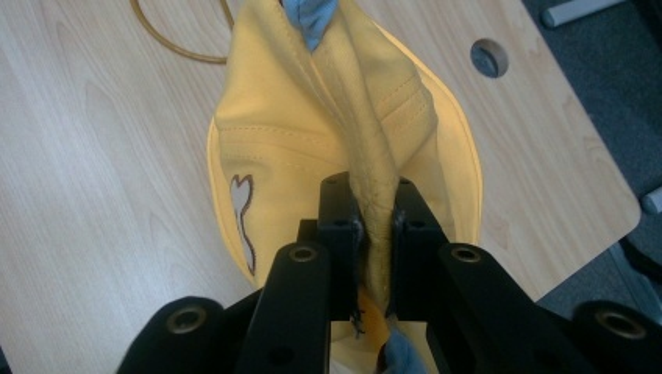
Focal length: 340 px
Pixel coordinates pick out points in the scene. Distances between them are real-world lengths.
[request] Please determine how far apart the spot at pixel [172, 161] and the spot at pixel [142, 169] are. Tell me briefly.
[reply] Estimated: 1.0 inches.
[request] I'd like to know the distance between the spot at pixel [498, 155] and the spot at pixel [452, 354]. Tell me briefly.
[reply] Roughly 13.7 inches in a straight line.
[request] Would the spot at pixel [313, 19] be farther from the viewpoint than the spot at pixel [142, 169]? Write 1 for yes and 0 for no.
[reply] 0
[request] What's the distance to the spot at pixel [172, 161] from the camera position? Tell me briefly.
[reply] 11.6 inches from the camera.
